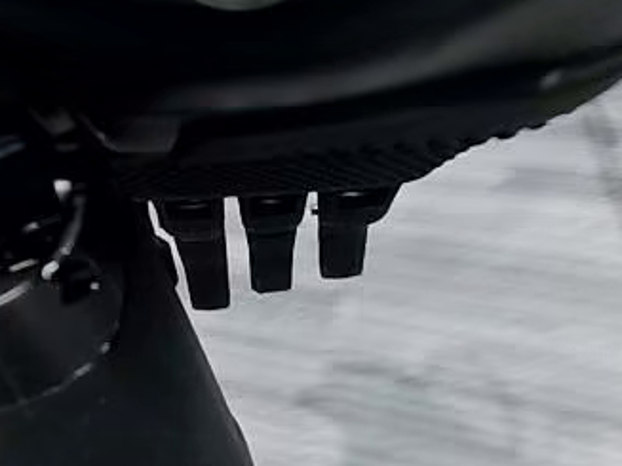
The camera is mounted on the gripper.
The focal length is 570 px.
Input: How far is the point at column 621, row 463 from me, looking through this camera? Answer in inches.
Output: 24.6 inches
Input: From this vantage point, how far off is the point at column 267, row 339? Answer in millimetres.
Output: 721 millimetres
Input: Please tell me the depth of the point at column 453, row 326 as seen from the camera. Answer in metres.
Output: 0.712 metres
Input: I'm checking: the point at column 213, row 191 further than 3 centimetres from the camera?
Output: Yes
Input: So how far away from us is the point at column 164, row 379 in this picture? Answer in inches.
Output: 3.1 inches
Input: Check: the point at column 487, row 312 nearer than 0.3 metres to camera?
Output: No
